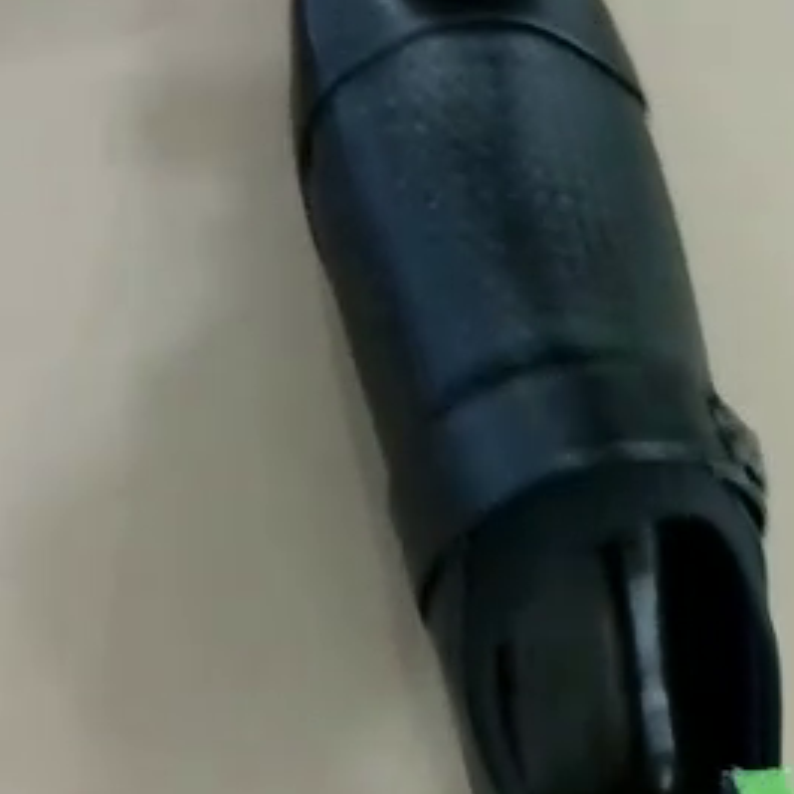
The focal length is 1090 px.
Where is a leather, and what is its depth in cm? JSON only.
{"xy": [577, 508], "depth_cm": 19.4}
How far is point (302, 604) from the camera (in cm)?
28.5
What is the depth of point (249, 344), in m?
0.266
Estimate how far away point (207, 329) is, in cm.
26.3
